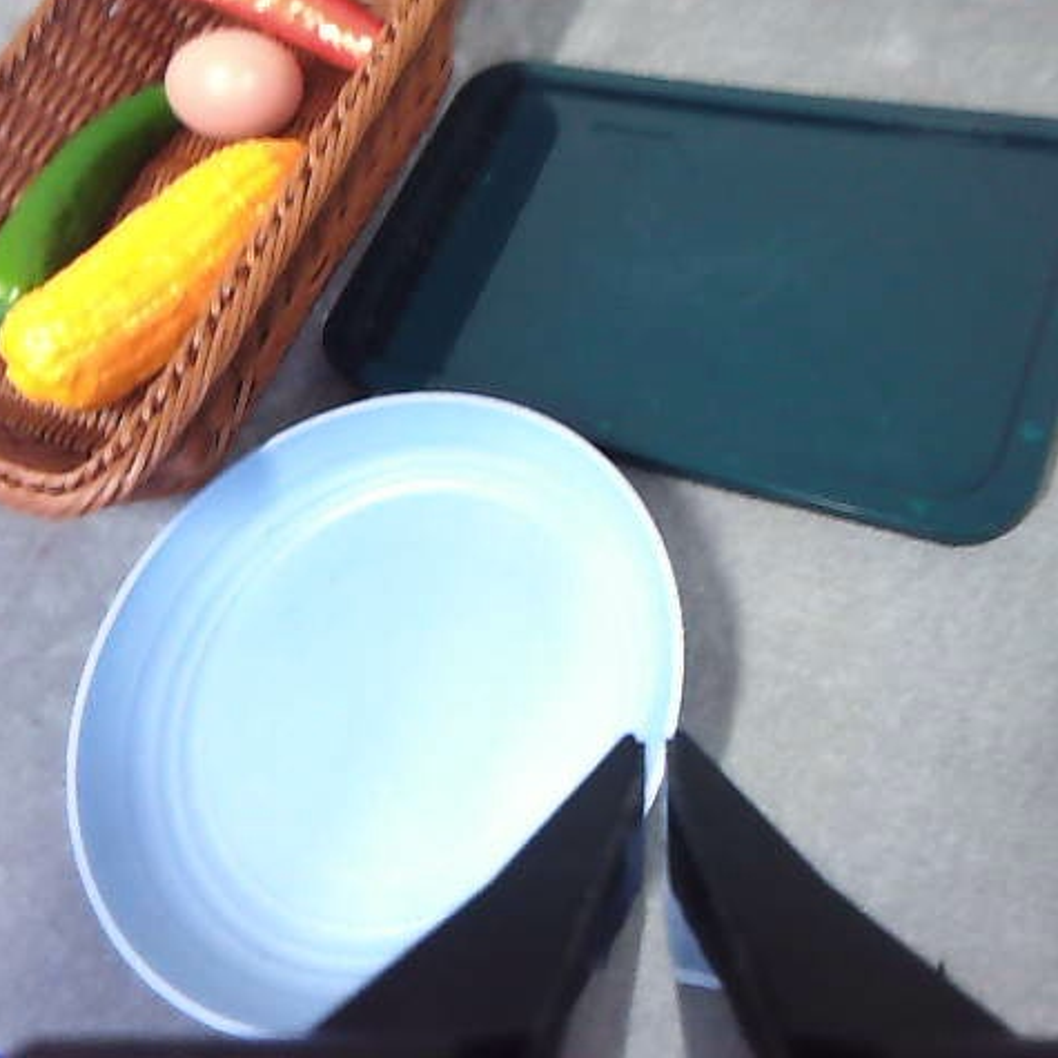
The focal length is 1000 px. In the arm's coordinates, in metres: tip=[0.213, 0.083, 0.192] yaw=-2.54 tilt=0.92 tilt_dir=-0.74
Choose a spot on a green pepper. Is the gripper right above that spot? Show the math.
Green pepper: pixel (61, 212)
Going straight down, the gripper lands at: (832, 940)
Offset right in the picture ≈ -0.289 m
Offset up in the picture ≈ 0.281 m
Picture right, in the arm's axes = (cos(yaw), sin(yaw)) = (cos(-2.54), sin(-2.54)) = (-0.824, -0.566)
Picture up, in the arm's axes = (-sin(yaw), cos(yaw)) = (0.566, -0.824)
Move = offset right · picture right + offset up · picture up = -0.289 · (-0.824, -0.566) + 0.281 · (0.566, -0.824) = (0.397, -0.068) m
New position = tip + move = (0.213, 0.083) + (0.397, -0.068) = (0.610, 0.015) m
Length of the move = √(0.397² + (-0.068)²) = 0.403 m
Lined up (within 0.02 m)? 0.403 ≥ 0.02, so no
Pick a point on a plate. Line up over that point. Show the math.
Plate: pixel (361, 667)
Going straight down, the gripper lands at: (832, 940)
Offset right in the picture ≈ -0.148 m
Offset up in the picture ≈ 0.087 m
Picture right, in the arm's axes = (cos(yaw), sin(yaw)) = (cos(-2.54), sin(-2.54)) = (-0.824, -0.566)
Picture up, in the arm's axes = (-sin(yaw), cos(yaw)) = (0.566, -0.824)
Move = offset right · picture right + offset up · picture up = -0.148 · (-0.824, -0.566) + 0.087 · (0.566, -0.824) = (0.171, 0.012) m
New position = tip + move = (0.213, 0.083) + (0.171, 0.012) = (0.384, 0.095) m
Length of the move = √(0.171² + 0.012²) = 0.171 m
Lined up before the move (within 0.02 m)? 0.171 ≥ 0.02, so no
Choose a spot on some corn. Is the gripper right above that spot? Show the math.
Corn: pixel (101, 328)
Going straight down, the gripper lands at: (832, 940)
Offset right in the picture ≈ -0.223 m
Offset up in the picture ≈ 0.189 m
Picture right, in the arm's axes = (cos(yaw), sin(yaw)) = (cos(-2.54), sin(-2.54)) = (-0.824, -0.566)
Picture up, in the arm's axes = (-sin(yaw), cos(yaw)) = (0.566, -0.824)
Move = offset right · picture right + offset up · picture up = -0.223 · (-0.824, -0.566) + 0.189 · (0.566, -0.824) = (0.291, -0.030) m
New position = tip + move = (0.213, 0.083) + (0.291, -0.030) = (0.504, 0.053) m
Length of the move = √(0.291² + (-0.030)²) = 0.293 m
Lined up (within 0.02 m)? 0.293 ≥ 0.02, so no
